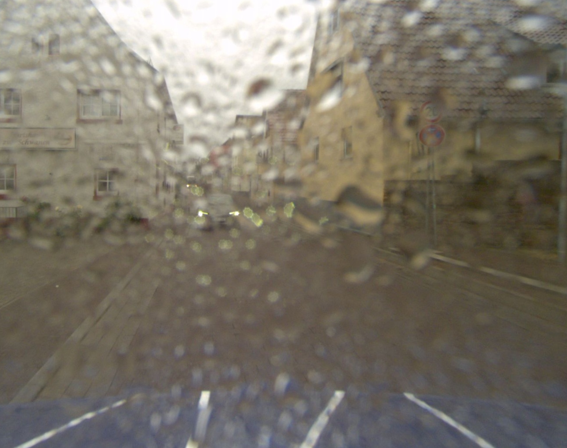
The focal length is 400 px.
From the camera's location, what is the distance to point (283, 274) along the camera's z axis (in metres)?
8.47

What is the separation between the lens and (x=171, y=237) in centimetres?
1337

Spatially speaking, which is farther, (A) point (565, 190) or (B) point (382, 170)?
(B) point (382, 170)

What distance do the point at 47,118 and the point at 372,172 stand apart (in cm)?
1130

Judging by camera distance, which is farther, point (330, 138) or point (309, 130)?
point (309, 130)

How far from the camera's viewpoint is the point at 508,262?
395 inches

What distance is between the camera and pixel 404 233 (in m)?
12.5

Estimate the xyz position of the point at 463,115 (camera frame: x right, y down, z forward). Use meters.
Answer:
(5.22, -3.31, 13.03)

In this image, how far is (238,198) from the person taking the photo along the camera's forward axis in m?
51.7

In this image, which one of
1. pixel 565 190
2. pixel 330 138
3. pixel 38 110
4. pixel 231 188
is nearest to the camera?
pixel 565 190

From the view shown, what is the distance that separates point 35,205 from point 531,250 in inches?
591

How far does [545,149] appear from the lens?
14.0m

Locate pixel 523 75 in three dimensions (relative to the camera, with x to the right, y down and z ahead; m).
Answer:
(7.76, -5.03, 14.76)

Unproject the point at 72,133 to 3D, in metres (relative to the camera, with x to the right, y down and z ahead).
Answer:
(-7.55, -3.20, 12.73)

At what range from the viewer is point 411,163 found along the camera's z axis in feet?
42.6

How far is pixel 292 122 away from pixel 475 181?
70.5 feet

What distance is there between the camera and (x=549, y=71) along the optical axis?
665 inches

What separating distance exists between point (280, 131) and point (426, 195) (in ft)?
65.1

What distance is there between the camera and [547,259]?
10050 millimetres

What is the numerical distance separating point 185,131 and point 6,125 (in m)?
10.1

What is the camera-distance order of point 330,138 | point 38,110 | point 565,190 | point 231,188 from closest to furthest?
point 565,190 < point 38,110 < point 330,138 < point 231,188

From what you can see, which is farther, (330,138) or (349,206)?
(330,138)

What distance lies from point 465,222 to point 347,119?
5.85m
